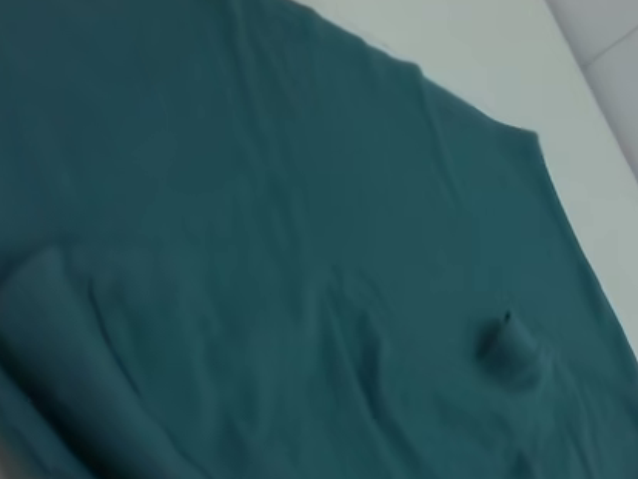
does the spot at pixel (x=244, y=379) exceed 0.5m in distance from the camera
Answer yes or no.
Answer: No
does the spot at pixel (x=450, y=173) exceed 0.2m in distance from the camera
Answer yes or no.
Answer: Yes
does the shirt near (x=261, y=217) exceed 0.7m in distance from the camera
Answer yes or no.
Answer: No
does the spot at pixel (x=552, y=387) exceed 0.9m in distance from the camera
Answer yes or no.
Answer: No
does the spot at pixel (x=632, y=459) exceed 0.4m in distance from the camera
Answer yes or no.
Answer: Yes
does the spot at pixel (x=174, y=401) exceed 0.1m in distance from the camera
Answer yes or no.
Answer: Yes
